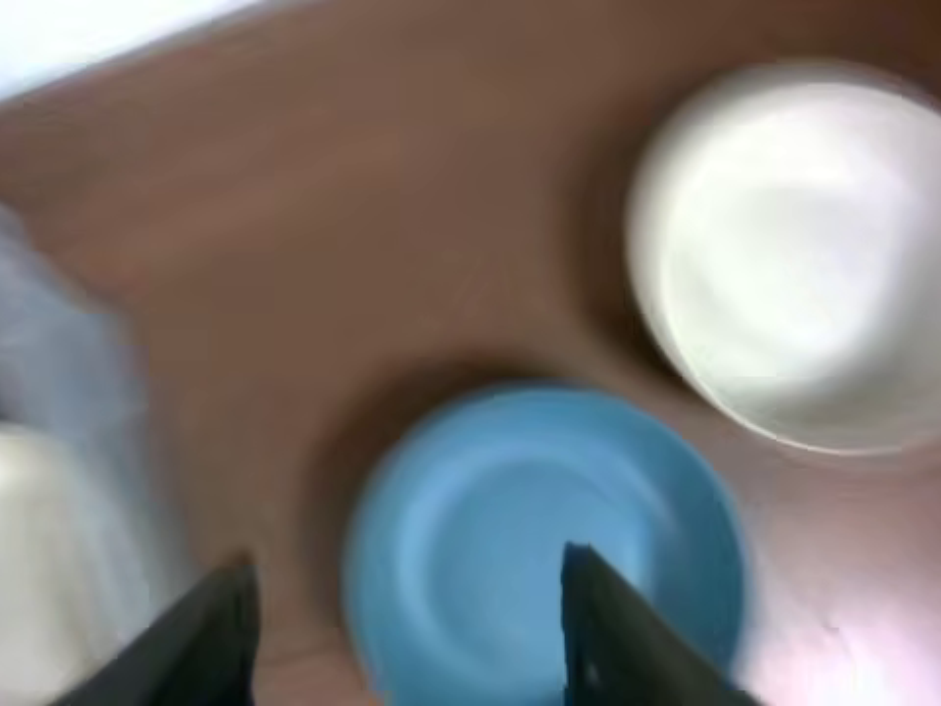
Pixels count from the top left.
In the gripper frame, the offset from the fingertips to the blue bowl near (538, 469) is 0.08 meters right, 0.14 meters down and 0.23 meters forward.
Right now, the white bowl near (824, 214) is 0.40 meters from the gripper tips.
